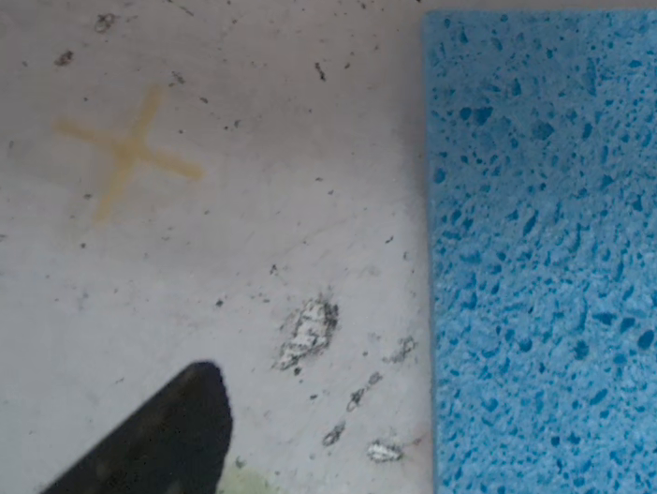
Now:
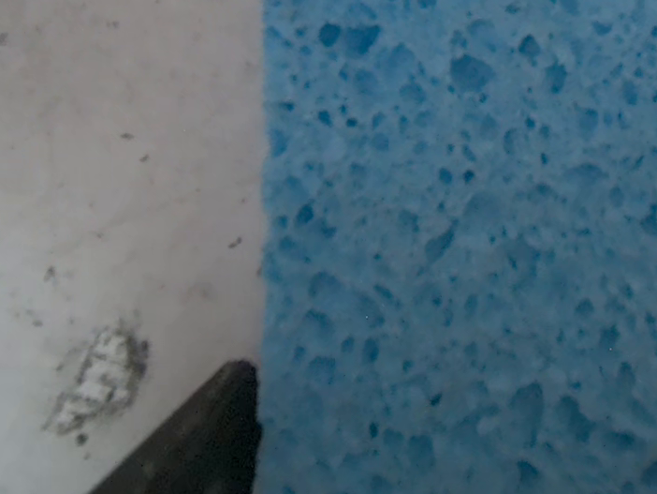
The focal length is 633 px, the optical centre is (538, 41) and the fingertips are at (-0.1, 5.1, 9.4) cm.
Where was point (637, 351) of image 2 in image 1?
[634, 275]
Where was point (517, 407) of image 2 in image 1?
[573, 311]
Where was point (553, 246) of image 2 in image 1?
[589, 222]
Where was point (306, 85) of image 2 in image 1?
[454, 142]
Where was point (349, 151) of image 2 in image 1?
[479, 177]
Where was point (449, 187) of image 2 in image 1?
[533, 194]
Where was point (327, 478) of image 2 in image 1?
[473, 365]
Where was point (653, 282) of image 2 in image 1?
[641, 238]
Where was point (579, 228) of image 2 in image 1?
[602, 211]
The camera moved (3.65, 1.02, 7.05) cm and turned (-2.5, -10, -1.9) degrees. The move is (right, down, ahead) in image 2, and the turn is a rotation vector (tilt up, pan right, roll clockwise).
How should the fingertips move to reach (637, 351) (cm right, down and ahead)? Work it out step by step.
Same point in image 1: (634, 275)
Lens distortion: small
Without the rotation = (634, 275) rotated by (2.5, 10, 1.9) degrees = (741, 258)
Disparity in x = 741 - 637 = 104 px
Pixels from centre = 741 - 538 = 203 px
Depth = (focal length * move right - pixels from centre * move ahead) / disparity = (633 * 3.65 - 203 * 7.05) / 104 = (2310.45 - 1431.15) / 104 = 879.3 / 104 = 8.5 cm
Right of the camera ≈ 1.3 cm
Down from the camera ≈ 3.9 cm
Offset = (right, down, depth) - fingertips = (1.3, 3.9, 8.5) - (-0.1, 5.1, 9.4) = (1.4, -1.2, -0.9) cm
Is that point where the fingertips would close? maybe
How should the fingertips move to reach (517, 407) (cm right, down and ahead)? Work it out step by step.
Same point in image 1: (573, 311)
Lens distortion: small
Without the rotation = (573, 311) rotated by (2.5, 10, 1.9) degrees = (676, 288)
Disparity in x = 676 - 517 = 159 px
Pixels from centre = 676 - 538 = 138 px
Depth = (focal length * move right - pixels from centre * move ahead) / disparity = (633 * 3.65 - 138 * 7.05) / 159 = (2310.45 - 972.9) / 159 = 1337.55 / 159 = 8.4 cm
Right of the camera ≈ -0.3 cm
Down from the camera ≈ 4.6 cm
Offset = (right, down, depth) - fingertips = (-0.3, 4.6, 8.4) - (-0.1, 5.1, 9.4) = (-0.2, -0.5, -1.0) cm
Is that point where the fingertips would close? yes
